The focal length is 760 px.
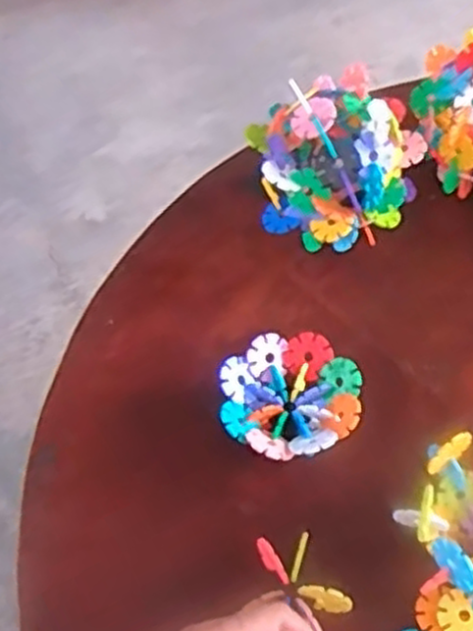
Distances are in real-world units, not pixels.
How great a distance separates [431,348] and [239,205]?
0.197 meters

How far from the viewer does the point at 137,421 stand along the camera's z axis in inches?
20.48

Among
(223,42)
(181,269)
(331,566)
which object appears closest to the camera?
(331,566)

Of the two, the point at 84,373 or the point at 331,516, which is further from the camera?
the point at 84,373

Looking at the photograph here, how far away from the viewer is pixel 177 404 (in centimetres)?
52.5

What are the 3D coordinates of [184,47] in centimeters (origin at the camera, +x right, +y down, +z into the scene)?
(-9.9, -52.4, 158.0)

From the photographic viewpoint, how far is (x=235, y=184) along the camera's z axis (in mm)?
646

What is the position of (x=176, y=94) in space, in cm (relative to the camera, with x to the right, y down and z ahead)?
(-11.2, -41.4, 150.7)

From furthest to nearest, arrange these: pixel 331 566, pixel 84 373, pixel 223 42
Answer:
pixel 223 42 → pixel 84 373 → pixel 331 566

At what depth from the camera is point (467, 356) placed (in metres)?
0.544

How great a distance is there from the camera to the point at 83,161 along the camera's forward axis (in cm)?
142.1

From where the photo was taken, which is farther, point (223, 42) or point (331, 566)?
point (223, 42)

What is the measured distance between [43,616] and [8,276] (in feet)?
2.902

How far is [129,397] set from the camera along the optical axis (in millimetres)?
531

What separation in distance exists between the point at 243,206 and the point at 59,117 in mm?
958

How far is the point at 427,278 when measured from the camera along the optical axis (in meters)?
0.584

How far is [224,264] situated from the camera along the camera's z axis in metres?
0.602

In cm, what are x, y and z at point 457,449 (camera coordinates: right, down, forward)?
(12.6, 7.7, 42.2)

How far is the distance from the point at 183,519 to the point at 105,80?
1.216 m

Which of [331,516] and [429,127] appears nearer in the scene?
[331,516]

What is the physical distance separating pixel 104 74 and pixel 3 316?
22.57 inches

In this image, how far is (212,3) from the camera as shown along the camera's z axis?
1.642 meters

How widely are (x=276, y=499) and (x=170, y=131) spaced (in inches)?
42.97
